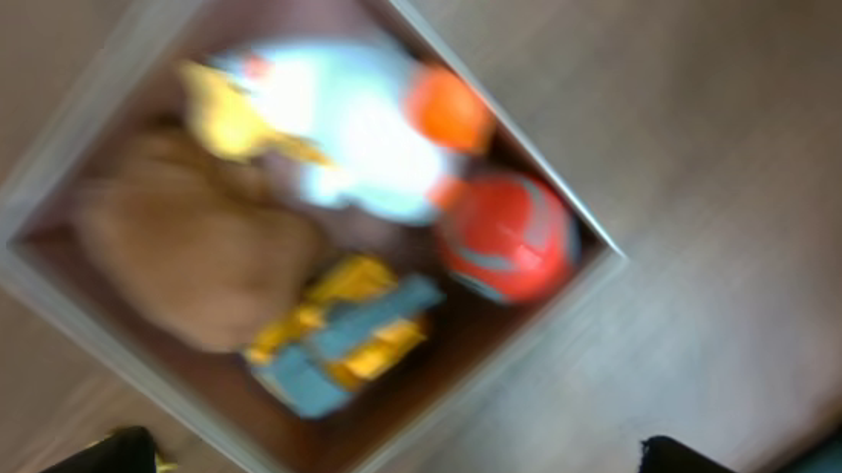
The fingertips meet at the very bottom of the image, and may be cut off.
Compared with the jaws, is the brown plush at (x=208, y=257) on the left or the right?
Should be left.
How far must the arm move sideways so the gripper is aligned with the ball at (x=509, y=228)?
46 mm right to line up with the ball at (x=509, y=228).
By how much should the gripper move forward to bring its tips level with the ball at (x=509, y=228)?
127 mm from the fingertips.
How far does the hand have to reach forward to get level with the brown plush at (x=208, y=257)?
About 128 mm along the axis.
